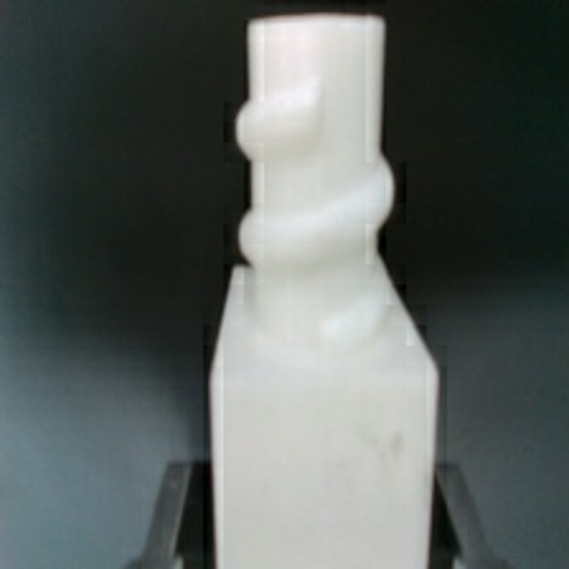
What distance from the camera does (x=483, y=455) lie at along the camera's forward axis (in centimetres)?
9.8

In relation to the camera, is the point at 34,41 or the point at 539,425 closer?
the point at 34,41

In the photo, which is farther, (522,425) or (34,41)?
(522,425)

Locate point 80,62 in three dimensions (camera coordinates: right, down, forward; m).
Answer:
(-0.040, -0.024, 0.077)

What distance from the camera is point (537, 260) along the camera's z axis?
0.090 meters

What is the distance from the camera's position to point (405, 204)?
0.282 ft

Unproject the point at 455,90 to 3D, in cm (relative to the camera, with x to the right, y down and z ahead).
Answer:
(3.4, -2.2, 8.2)

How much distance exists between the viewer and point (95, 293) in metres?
0.086

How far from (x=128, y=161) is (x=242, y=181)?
23 mm

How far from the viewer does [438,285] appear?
90 millimetres

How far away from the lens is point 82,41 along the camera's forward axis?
7.7 cm

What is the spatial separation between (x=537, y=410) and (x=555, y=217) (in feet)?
0.088

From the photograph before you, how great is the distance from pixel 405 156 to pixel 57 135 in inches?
2.77

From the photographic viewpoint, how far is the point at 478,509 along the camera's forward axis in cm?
10.1

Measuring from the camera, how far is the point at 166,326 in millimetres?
88

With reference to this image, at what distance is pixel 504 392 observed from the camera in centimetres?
9.5

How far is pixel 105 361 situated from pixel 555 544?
0.375ft

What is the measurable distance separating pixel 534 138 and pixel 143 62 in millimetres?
81

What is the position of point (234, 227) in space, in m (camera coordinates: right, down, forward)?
(-0.011, -0.006, 0.085)

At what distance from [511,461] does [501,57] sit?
55 mm
